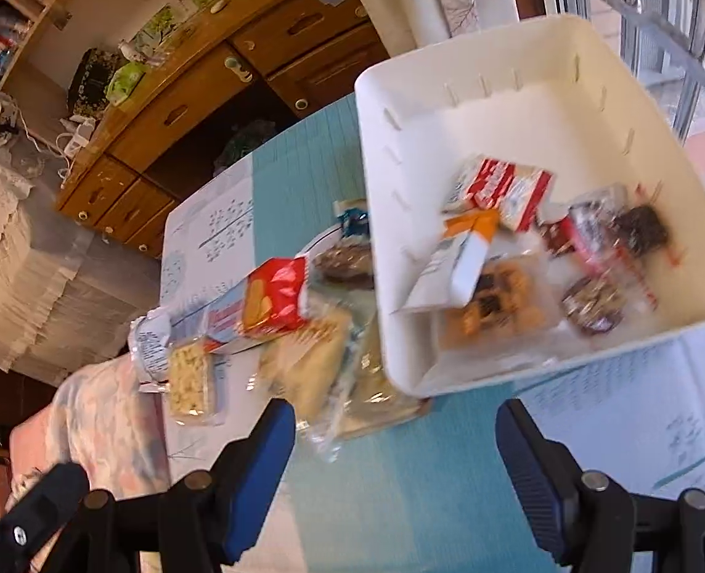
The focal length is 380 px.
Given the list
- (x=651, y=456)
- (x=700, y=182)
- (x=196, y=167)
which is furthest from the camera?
(x=196, y=167)

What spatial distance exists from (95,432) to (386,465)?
855 mm

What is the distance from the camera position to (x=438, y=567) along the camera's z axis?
0.793 ft

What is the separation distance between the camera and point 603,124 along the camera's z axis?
29.1cm

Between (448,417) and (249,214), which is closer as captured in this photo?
(448,417)

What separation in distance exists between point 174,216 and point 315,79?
545 millimetres

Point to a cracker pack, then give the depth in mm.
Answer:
(189,377), 402 mm

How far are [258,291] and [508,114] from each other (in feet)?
1.015

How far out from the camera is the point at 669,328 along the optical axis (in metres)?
0.213

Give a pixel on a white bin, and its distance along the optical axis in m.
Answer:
(524, 103), 0.342 m

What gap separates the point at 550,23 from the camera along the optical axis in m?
0.267

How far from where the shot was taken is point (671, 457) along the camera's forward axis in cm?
18.5

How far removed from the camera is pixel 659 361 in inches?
8.45

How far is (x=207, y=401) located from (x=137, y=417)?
1.224 feet

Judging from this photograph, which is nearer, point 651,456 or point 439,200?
point 651,456

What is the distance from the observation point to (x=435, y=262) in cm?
26.8

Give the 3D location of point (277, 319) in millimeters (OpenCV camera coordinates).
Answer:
(-61, 26, 297)

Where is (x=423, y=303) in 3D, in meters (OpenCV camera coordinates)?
(0.046, 0.011, 0.241)

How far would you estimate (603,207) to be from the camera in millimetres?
261
